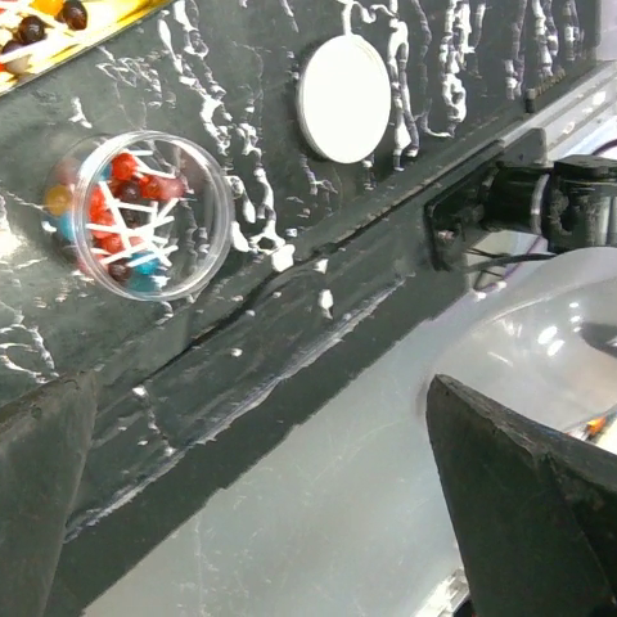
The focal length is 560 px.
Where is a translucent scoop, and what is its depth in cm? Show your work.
Pixel: (584, 337)
Edge pixels: (534, 272), (616, 407)
Apparent span = √((616 − 534)² + (407 − 272)²) = 158 px
Real span ≈ 5.4 cm
Distance from the camera = focal length × real span ÷ apparent span = 560 × 5.4 ÷ 158 = 19.1 cm
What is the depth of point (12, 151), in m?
0.28
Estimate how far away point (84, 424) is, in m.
0.14
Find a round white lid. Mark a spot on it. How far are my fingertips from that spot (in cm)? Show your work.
Where the fingertips would meet: pixel (257, 380), depth ≈ 14.9 cm
Round white lid: pixel (346, 76), depth ≈ 39.6 cm
Forward = object depth − fingertip depth = 39.6 − 14.9 = 24.7 cm
Right of the fingertips ≈ 6.0 cm
Down from the fingertips ≈ -18.7 cm
Distance = √(forward² + right² + down²) = √(24.7² + 6.0² + (-18.7)²) = 31.6 cm
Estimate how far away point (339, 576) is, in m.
0.56
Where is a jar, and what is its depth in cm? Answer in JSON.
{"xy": [138, 202], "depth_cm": 31.2}
